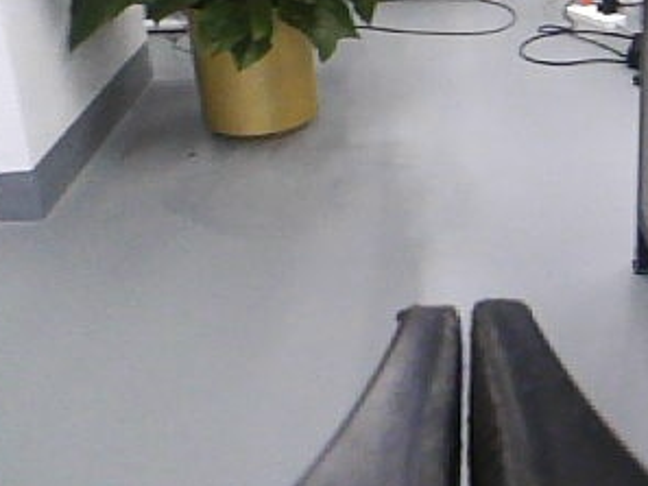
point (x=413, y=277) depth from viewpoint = 2.0 metres.
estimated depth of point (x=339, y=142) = 2.6 metres.
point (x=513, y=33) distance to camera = 3.3 metres.
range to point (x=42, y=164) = 2.4 metres.
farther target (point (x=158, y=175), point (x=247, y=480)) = Point (x=158, y=175).
